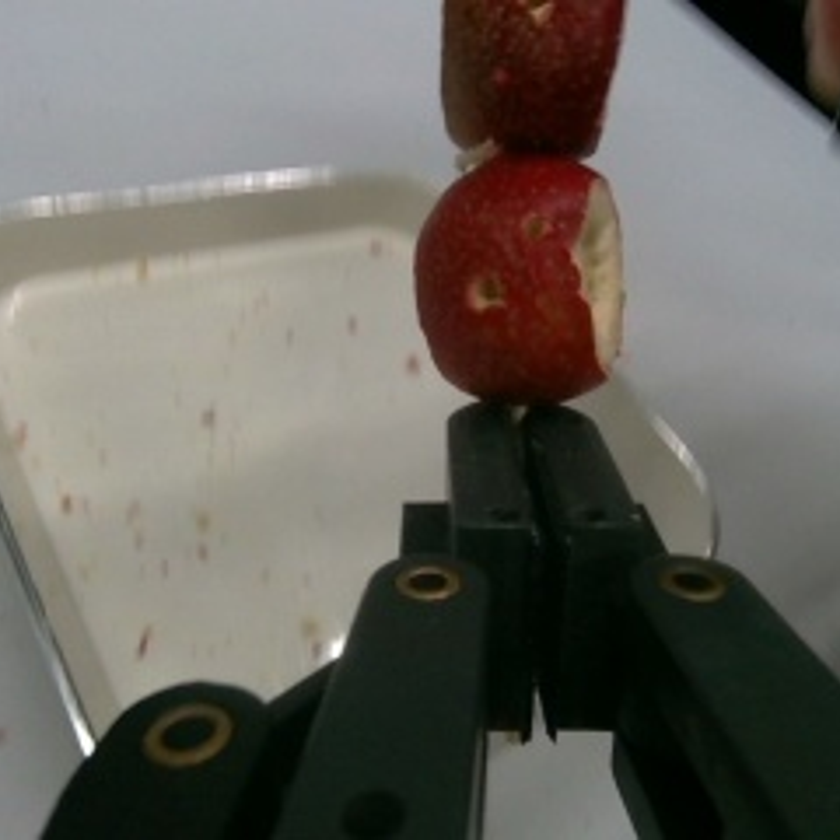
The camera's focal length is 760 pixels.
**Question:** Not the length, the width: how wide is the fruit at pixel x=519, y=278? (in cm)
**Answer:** 2.5

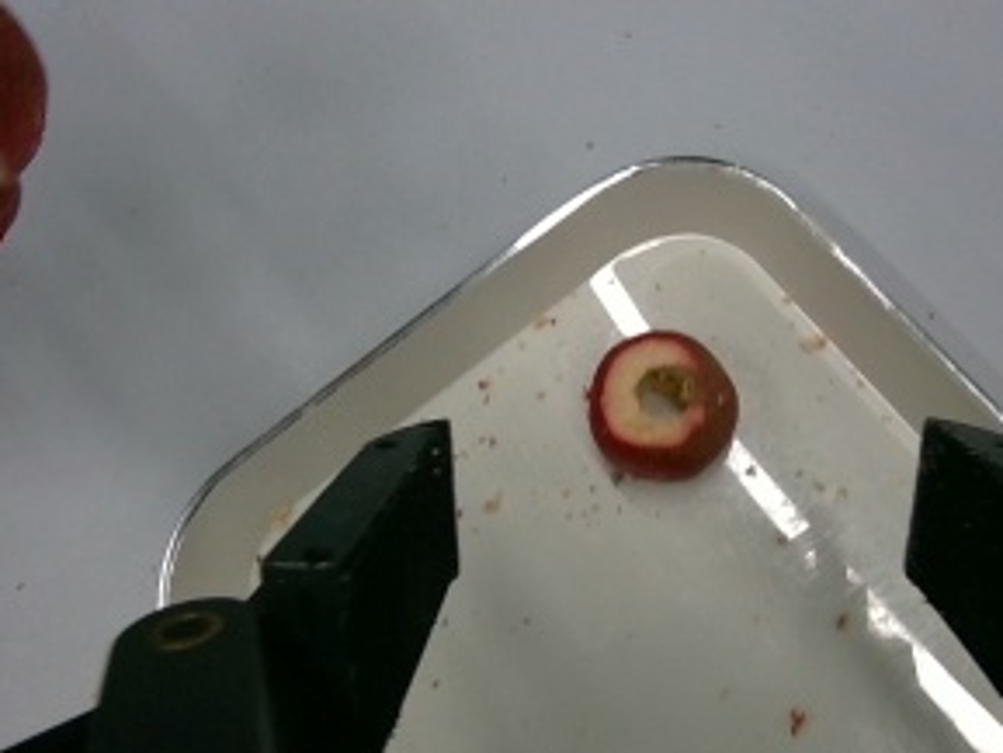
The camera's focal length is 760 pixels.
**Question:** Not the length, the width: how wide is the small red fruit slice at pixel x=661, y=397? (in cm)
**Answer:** 2.7

